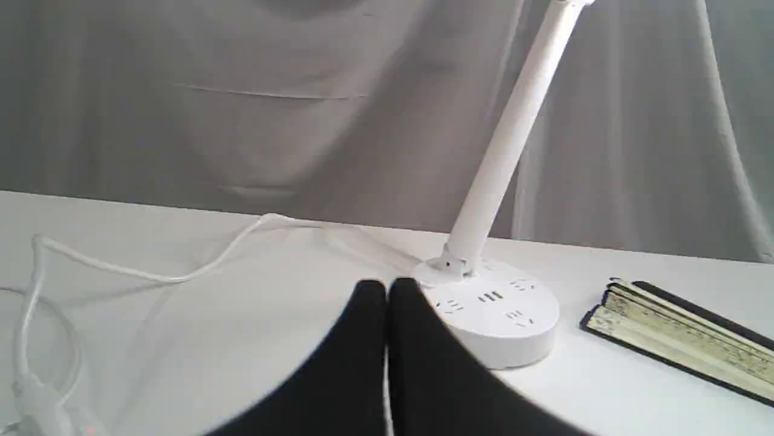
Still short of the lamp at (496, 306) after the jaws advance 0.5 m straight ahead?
No.
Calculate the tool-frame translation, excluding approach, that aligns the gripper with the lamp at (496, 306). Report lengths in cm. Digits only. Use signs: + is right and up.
10.6, -20.1
